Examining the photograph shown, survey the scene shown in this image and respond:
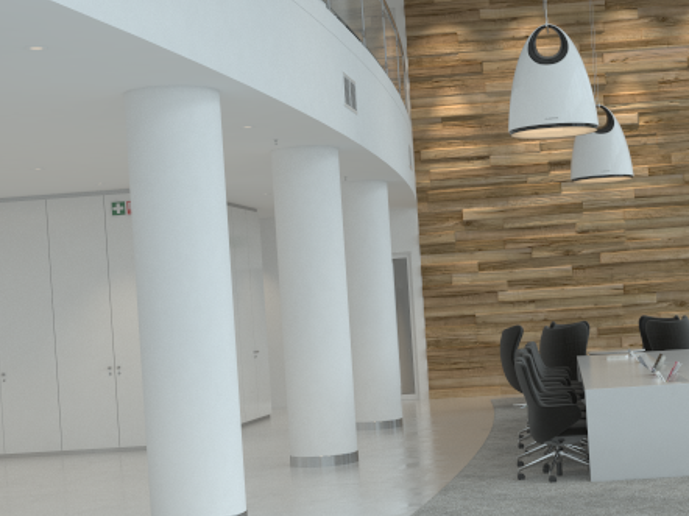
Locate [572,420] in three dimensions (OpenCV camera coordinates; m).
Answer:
(1.81, 1.29, 10.84)

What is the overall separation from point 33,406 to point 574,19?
1049 cm

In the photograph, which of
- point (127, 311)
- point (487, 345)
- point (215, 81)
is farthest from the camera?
point (487, 345)

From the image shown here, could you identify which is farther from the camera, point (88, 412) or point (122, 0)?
point (88, 412)

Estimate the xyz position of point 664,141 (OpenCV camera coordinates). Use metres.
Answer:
(5.08, -1.87, 21.64)

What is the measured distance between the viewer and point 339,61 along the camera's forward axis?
1287cm

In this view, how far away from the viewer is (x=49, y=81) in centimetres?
943

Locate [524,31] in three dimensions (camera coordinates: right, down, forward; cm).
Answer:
(289, -363, 2211)

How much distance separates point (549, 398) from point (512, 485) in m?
1.17

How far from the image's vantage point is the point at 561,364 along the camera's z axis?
1765cm

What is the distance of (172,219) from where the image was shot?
9739 mm

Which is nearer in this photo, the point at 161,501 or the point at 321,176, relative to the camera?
the point at 161,501

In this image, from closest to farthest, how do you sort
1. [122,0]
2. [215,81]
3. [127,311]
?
[122,0]
[215,81]
[127,311]

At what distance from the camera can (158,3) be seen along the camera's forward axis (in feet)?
27.6

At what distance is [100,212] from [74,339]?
1.53 m

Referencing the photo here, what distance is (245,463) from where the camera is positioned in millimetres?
14265

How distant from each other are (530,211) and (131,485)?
10.6 meters

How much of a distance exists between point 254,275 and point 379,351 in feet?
12.3

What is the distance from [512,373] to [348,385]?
5.72 m

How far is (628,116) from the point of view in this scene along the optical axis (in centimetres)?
2175

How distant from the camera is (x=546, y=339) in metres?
17.8

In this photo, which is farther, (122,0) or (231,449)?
(231,449)

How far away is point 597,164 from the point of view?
18.6 metres
